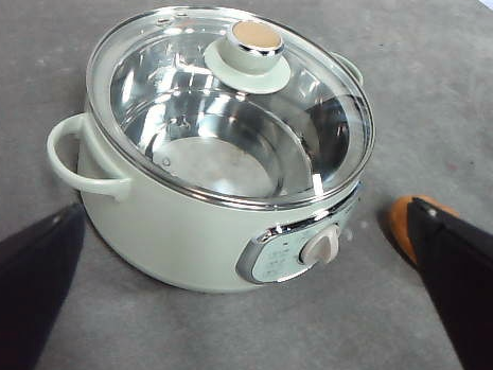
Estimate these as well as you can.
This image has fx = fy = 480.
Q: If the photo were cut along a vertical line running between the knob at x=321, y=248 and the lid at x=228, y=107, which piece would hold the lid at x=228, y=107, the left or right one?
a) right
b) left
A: b)
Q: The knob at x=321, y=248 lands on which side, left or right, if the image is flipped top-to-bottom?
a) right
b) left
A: a)
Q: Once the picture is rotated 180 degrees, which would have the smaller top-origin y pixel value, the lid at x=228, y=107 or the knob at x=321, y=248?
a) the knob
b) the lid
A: a)
